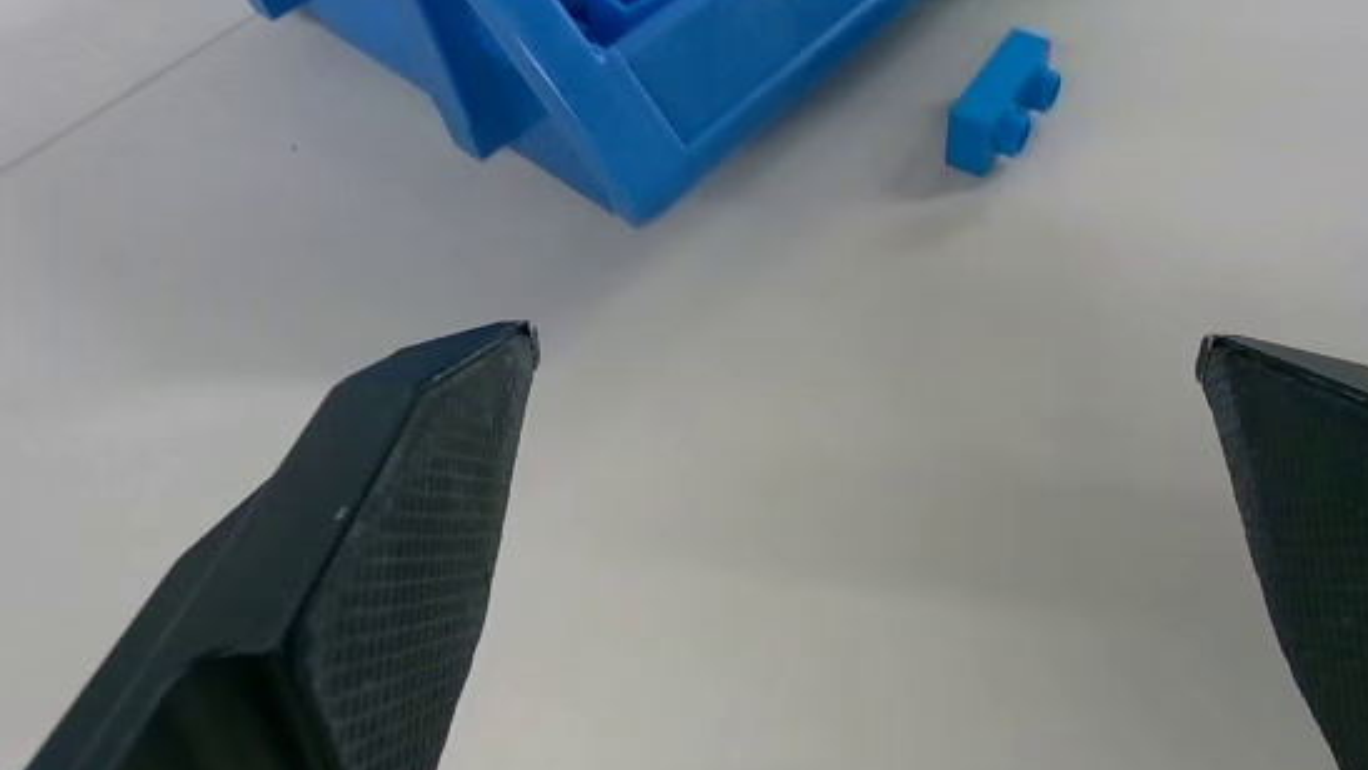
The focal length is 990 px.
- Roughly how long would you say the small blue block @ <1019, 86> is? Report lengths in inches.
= 1.3
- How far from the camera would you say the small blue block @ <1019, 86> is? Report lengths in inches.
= 8.0
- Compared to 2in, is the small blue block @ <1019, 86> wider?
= no
